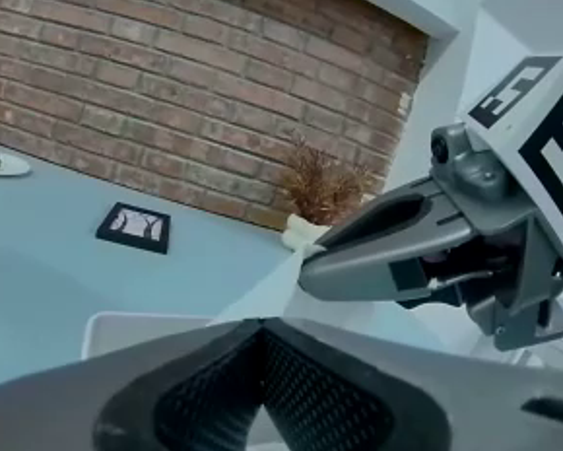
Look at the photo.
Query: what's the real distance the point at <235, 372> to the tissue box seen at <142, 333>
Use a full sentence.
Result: The 3D distance between the point at <235, 372> and the tissue box seen at <142, 333> comes to 158 mm.
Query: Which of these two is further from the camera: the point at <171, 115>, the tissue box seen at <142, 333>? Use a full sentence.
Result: Given the point at <171, 115> and the tissue box seen at <142, 333>, the farther one from the lens is the point at <171, 115>.
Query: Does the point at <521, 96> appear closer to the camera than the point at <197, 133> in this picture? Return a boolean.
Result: true
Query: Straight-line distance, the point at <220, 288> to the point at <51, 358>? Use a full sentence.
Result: The real-world distance between the point at <220, 288> and the point at <51, 358> is approximately 245 mm.
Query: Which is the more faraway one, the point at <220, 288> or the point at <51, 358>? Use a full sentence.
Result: Of the point at <220, 288> and the point at <51, 358>, the one with the larger depth is the point at <220, 288>.
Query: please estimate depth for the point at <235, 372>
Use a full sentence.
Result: The range from the camera to the point at <235, 372> is 91 mm.
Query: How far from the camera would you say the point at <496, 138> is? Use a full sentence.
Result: Measured from the camera, the point at <496, 138> is 112 mm away.
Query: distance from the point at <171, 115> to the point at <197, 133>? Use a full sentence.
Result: Taking depth into account, the point at <171, 115> and the point at <197, 133> are 78 mm apart.
